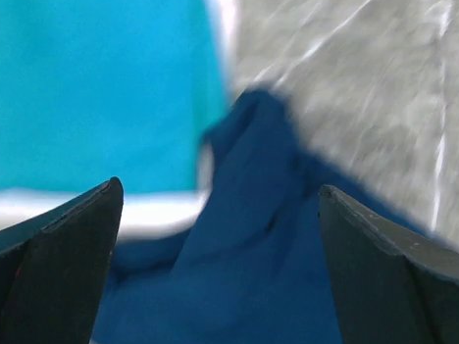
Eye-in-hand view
Question: Answer left or right: which side of the blue cloth at (72,71) is the hand on in the photo? Format: JSON
Answer: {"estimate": "right"}

Question: Horizontal position check: is the blue cloth at (72,71) right or left of the navy cloth at (224,300) in the image? Format: JSON
Answer: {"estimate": "left"}

Question: In the image, should the navy cloth at (224,300) move up or down to reach the blue cloth at (72,71)? Format: JSON
Answer: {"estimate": "up"}

